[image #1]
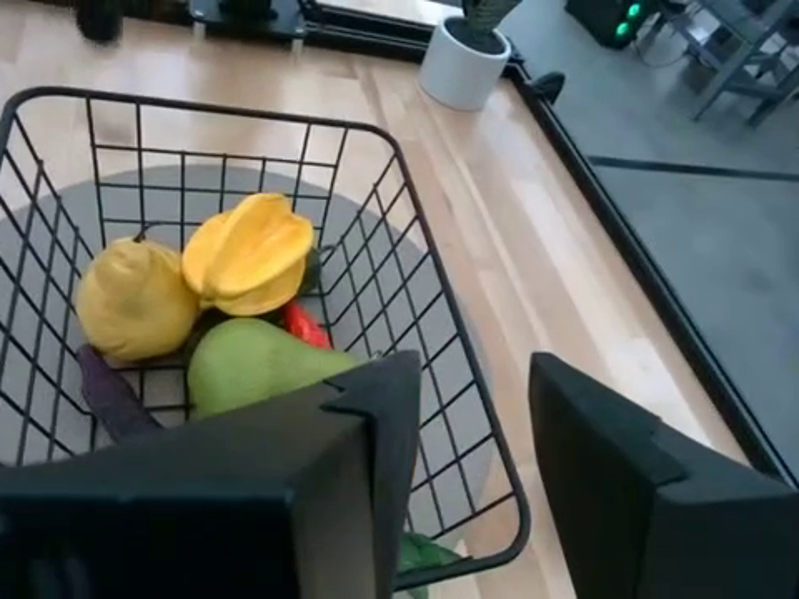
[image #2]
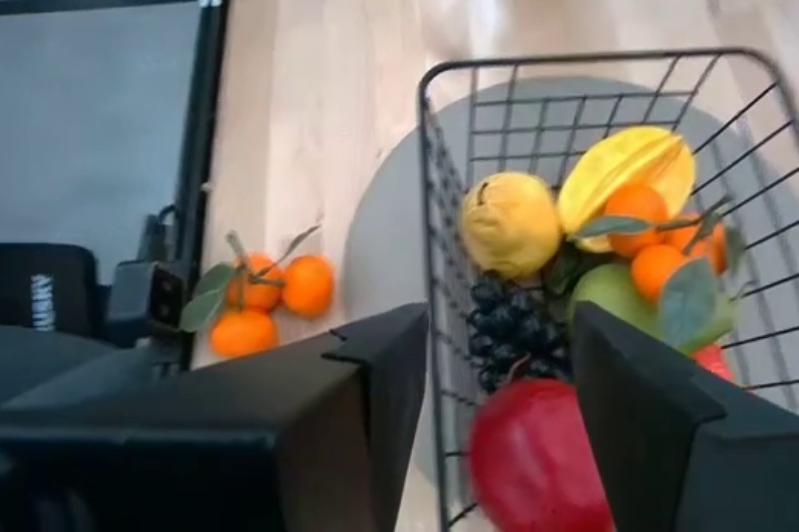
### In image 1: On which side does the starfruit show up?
Left

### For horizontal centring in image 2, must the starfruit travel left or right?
Left

